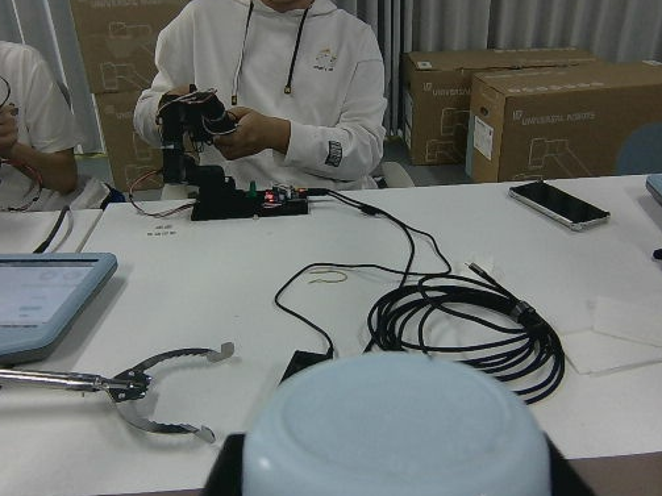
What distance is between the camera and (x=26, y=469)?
59.2 cm

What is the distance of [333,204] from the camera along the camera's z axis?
106.1 cm

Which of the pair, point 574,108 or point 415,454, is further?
point 574,108

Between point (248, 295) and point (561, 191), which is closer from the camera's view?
point (248, 295)

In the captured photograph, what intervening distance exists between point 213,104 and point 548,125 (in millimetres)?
1829

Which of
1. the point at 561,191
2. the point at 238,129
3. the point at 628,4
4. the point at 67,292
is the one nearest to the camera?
the point at 67,292

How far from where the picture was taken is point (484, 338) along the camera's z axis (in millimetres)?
731

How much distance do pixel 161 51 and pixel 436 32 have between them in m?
2.058

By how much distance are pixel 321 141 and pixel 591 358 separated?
77.3 centimetres

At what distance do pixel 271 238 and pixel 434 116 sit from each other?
84.31 inches

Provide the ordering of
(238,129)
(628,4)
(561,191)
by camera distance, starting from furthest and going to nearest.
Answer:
1. (628,4)
2. (238,129)
3. (561,191)

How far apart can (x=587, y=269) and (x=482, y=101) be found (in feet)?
6.449

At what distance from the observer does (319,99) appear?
136.7cm

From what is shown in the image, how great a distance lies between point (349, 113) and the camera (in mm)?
1395

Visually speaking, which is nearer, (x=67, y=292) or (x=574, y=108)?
(x=67, y=292)

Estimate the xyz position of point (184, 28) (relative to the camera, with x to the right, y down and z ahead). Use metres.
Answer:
(-0.328, -0.495, 1.376)

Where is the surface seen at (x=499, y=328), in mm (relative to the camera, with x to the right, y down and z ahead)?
(202, 96, 733)

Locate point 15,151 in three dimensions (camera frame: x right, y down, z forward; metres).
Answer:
(-0.614, -0.187, 1.196)

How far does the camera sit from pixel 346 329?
0.762 meters

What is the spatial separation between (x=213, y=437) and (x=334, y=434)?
542 millimetres

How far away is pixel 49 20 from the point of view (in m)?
2.957

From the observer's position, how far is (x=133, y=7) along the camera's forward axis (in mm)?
2519

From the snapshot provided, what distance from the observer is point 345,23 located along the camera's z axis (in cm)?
138.3
